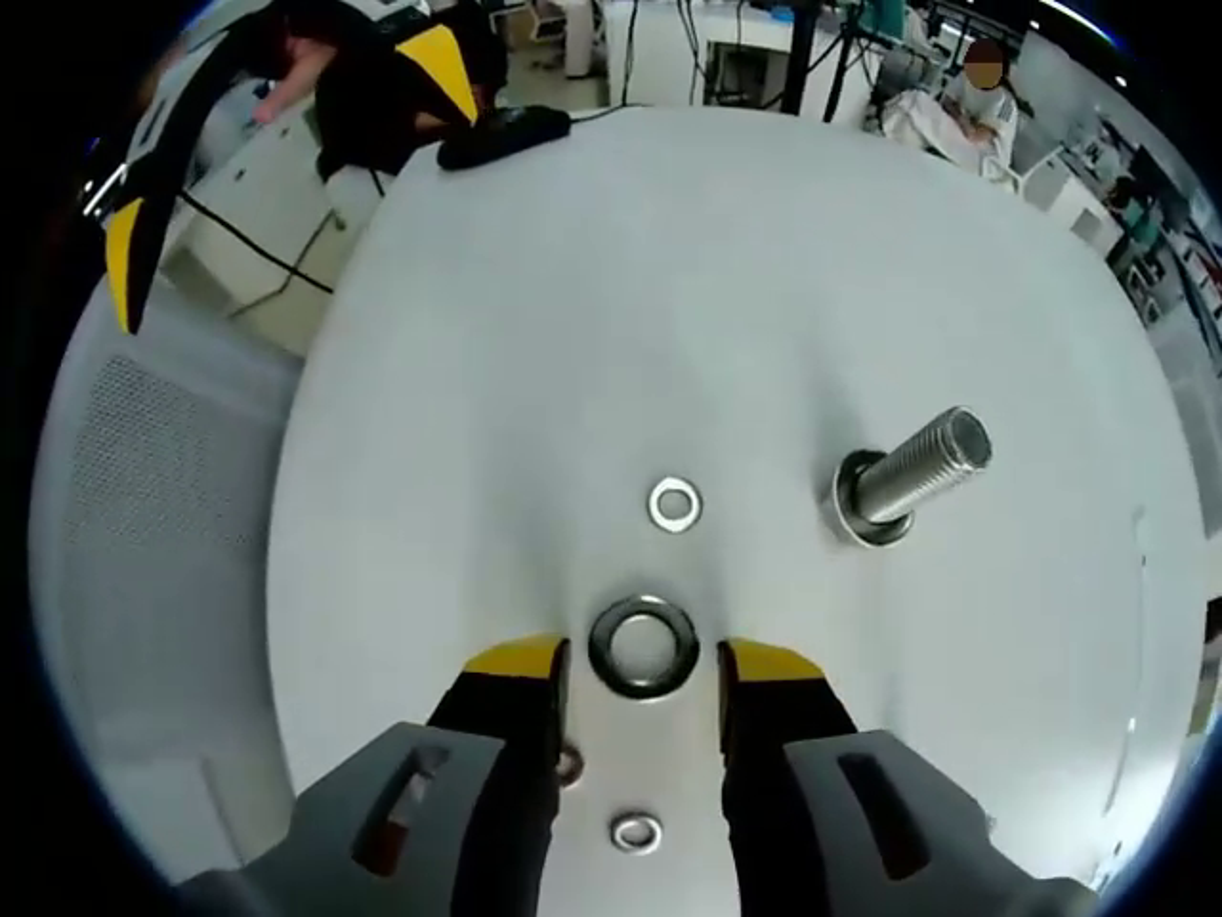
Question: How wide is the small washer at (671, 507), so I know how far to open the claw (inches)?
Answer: 0.7

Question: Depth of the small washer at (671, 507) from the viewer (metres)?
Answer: 0.136

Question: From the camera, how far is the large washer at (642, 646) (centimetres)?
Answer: 12.1

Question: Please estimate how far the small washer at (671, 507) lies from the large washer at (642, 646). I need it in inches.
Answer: 1.9

